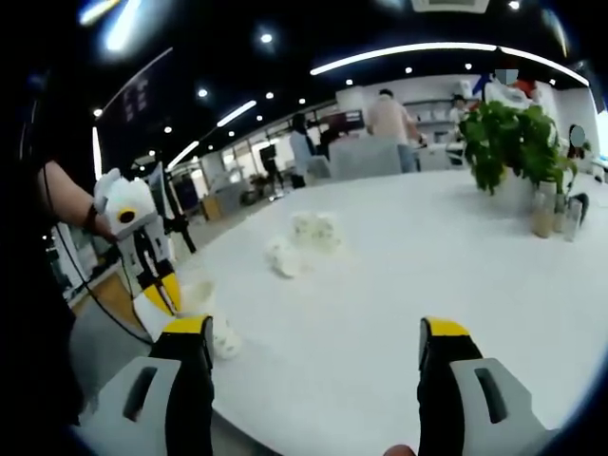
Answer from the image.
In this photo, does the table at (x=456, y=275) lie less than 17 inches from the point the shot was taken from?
Yes.
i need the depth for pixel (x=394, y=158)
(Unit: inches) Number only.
41
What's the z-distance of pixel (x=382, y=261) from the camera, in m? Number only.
0.36
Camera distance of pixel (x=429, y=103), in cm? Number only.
345
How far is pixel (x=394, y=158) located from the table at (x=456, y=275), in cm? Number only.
95
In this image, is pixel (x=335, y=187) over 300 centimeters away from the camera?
No.
